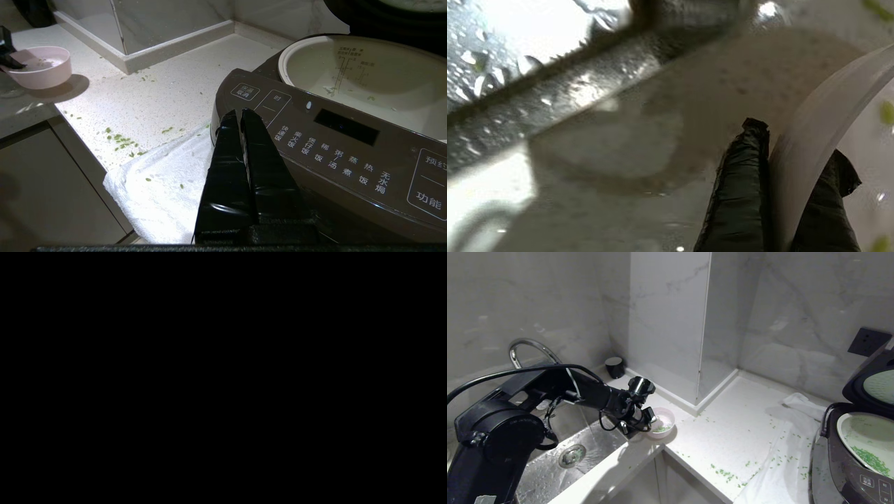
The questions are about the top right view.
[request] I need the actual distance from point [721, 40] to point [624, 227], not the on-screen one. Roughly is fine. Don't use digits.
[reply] eight centimetres
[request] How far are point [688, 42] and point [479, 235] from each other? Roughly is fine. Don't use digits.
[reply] eleven centimetres
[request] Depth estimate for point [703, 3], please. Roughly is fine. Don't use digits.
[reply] eighteen centimetres
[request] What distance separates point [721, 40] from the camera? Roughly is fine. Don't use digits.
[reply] eighteen centimetres
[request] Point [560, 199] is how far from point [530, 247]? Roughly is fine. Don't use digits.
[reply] two centimetres
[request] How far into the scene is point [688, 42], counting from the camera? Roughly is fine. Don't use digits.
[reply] eighteen centimetres
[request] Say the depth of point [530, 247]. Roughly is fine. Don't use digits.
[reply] eighteen centimetres
